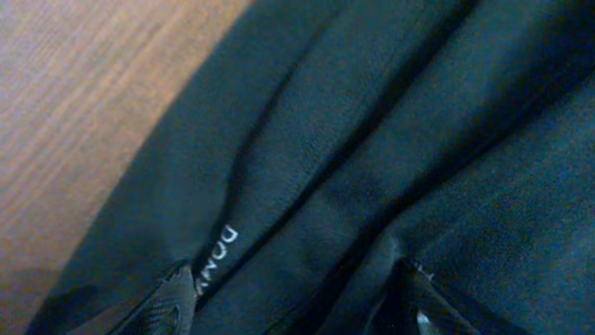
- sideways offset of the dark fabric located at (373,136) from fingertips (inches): right: 1.1
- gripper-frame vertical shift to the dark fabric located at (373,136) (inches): up: 1.3
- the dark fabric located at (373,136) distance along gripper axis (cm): 3.6
